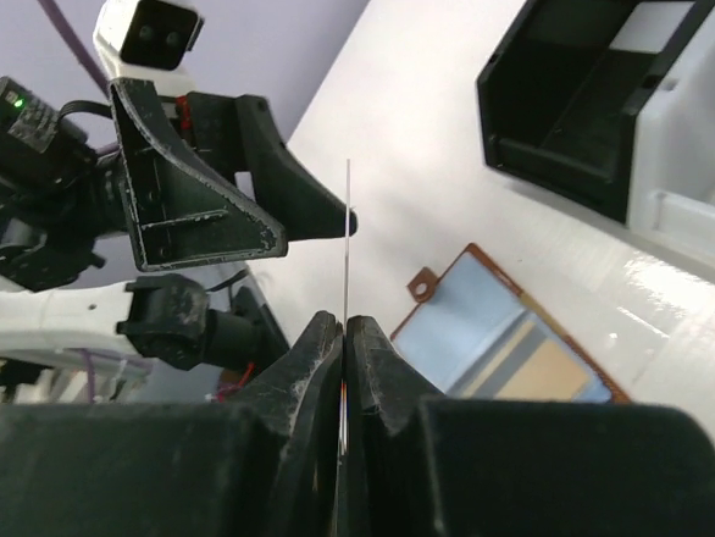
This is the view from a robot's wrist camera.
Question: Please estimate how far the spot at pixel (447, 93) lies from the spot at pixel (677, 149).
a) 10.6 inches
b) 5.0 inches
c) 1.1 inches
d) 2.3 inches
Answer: a) 10.6 inches

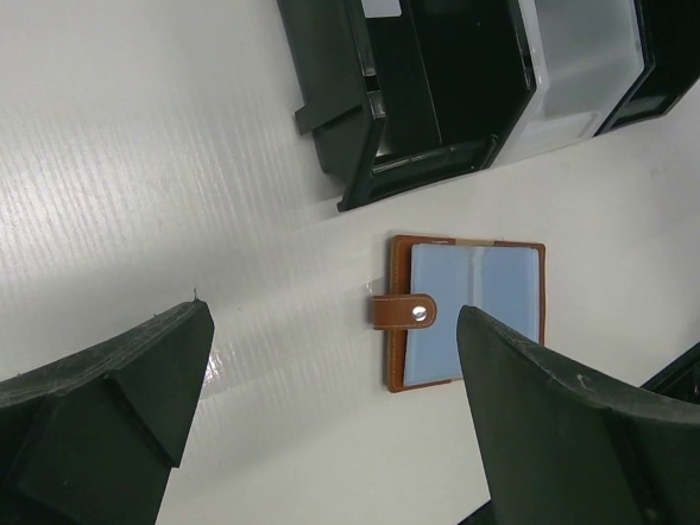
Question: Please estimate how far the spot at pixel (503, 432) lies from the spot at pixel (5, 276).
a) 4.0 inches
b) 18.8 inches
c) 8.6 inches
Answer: c) 8.6 inches

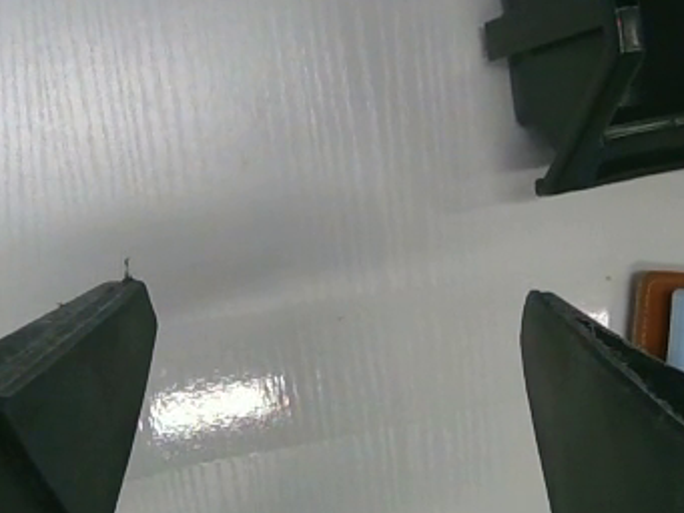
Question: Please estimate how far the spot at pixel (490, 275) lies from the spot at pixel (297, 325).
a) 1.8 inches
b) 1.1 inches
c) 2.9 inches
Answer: c) 2.9 inches

